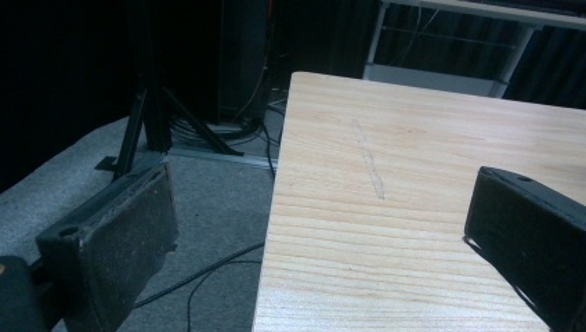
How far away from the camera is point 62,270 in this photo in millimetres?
55

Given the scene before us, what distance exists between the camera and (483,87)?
4.439 feet

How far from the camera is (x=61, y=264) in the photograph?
5.4 cm

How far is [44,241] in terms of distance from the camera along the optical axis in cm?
5.3
